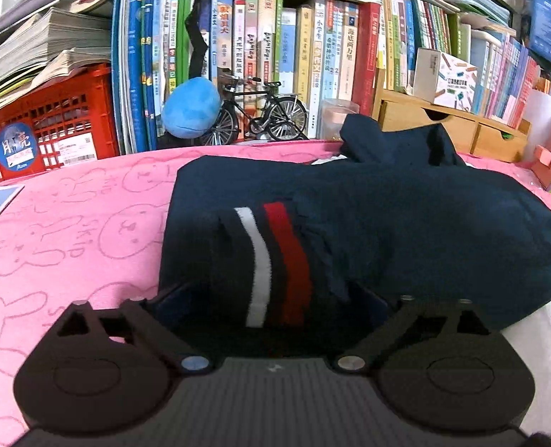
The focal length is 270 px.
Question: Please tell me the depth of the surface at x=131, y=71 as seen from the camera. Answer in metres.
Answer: 0.247 metres.

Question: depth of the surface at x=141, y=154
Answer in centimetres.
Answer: 28.3 centimetres.

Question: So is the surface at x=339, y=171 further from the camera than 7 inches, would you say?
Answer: Yes.

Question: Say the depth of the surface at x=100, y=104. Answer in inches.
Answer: 9.5 inches.

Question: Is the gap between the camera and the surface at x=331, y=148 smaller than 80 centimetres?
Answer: Yes.

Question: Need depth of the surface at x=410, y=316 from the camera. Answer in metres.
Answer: 0.077 metres.

